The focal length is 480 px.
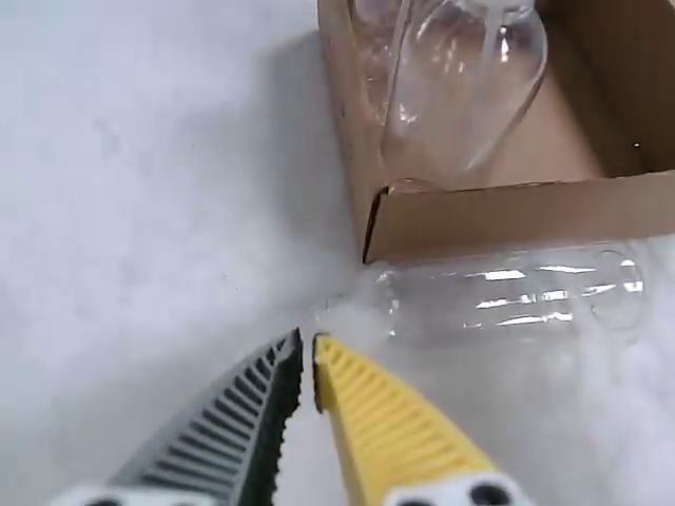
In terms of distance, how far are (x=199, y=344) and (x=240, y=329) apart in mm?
15

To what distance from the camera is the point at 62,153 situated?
21.0 centimetres

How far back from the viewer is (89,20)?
25.5 centimetres

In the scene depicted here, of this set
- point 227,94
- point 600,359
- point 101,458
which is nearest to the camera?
point 101,458

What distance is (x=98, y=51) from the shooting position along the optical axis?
0.799ft

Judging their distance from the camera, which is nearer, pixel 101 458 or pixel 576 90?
pixel 101 458

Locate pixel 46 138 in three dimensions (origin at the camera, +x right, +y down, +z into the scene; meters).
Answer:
(-0.130, -0.052, 0.213)

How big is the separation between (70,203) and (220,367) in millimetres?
96

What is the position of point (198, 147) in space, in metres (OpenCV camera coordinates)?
(-0.064, -0.049, 0.218)

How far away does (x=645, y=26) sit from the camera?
0.222m

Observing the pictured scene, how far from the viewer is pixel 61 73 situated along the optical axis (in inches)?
9.22

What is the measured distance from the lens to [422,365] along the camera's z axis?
17.6 cm

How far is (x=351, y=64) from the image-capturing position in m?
0.189

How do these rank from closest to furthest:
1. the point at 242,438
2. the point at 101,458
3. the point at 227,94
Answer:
the point at 242,438
the point at 101,458
the point at 227,94

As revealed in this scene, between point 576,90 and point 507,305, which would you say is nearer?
point 507,305

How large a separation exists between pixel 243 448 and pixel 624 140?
0.770 feet

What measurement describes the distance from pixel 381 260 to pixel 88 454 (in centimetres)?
12.3

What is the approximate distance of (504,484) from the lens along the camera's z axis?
3.00 inches

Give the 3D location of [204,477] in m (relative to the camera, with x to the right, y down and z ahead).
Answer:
(-0.022, 0.037, 0.079)

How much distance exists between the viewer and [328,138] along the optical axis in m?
0.228

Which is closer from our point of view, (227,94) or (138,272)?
(138,272)

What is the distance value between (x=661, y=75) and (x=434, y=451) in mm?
221

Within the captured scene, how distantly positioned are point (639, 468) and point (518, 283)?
0.251ft
